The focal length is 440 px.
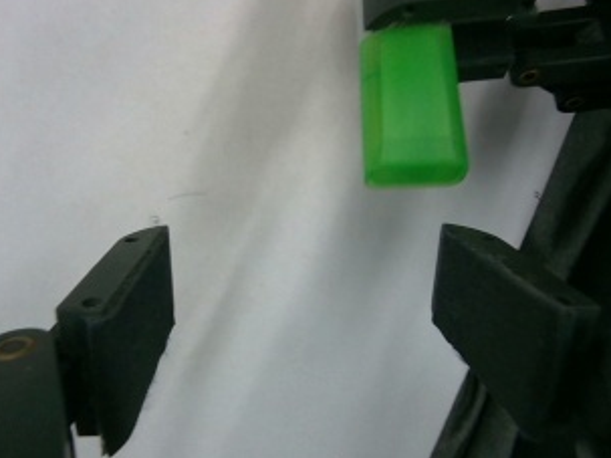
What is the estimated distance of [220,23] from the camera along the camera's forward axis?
178mm

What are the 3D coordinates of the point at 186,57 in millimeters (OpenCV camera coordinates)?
(-48, -70, 173)

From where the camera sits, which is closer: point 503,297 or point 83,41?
point 503,297

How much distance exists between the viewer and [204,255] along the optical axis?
16.6 cm

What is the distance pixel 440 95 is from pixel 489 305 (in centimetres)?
5.4

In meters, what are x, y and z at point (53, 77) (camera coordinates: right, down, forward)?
(-0.098, -0.059, 0.162)

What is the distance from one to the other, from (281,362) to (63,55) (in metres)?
0.15

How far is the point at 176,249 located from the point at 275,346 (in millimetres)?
53

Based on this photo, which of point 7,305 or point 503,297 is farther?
point 7,305

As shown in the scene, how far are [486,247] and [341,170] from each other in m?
0.10

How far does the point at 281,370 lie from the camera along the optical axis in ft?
0.55

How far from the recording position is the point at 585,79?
0.14 meters

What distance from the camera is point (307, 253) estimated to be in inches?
6.84

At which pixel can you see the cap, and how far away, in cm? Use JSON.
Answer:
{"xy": [414, 103], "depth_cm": 11.1}

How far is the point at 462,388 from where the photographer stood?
0.591 ft

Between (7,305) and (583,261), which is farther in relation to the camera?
(583,261)

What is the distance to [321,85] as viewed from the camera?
0.18m

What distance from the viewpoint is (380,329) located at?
0.18 meters
